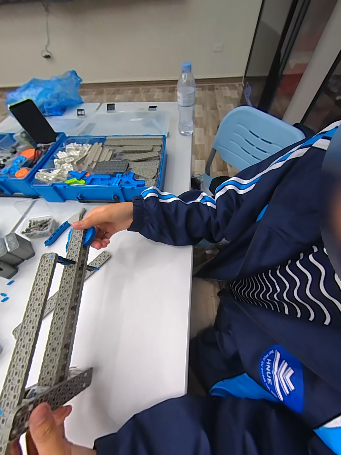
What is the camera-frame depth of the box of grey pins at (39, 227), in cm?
44.3
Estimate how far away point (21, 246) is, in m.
0.383
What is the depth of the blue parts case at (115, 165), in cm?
53.2
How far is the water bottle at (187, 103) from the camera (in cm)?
61.3
